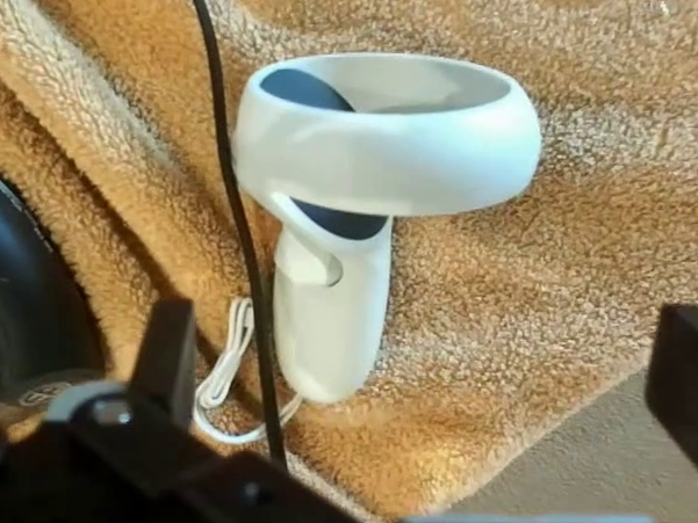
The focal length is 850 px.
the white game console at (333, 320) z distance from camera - 307 millimetres
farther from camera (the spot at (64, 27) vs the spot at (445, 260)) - the spot at (445, 260)
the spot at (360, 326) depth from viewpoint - 308 millimetres
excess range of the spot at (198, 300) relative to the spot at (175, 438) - 199 millimetres
